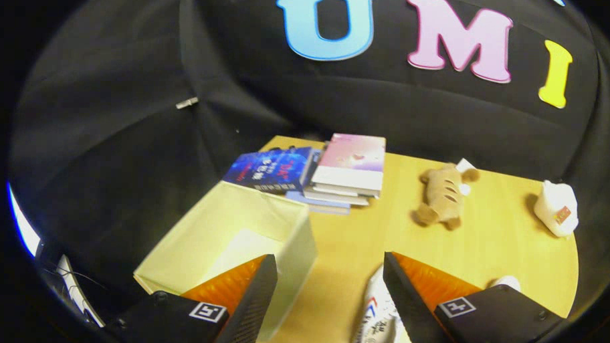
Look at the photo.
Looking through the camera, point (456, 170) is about 49.2 cm away.
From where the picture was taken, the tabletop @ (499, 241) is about 33.5 cm away.
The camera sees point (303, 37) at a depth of 60.8 cm.
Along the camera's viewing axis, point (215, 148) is 103.9 cm out.
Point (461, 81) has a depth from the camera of 49.4 cm.
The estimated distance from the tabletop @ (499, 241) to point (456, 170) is 25.5 cm.
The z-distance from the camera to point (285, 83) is 76.1 cm.
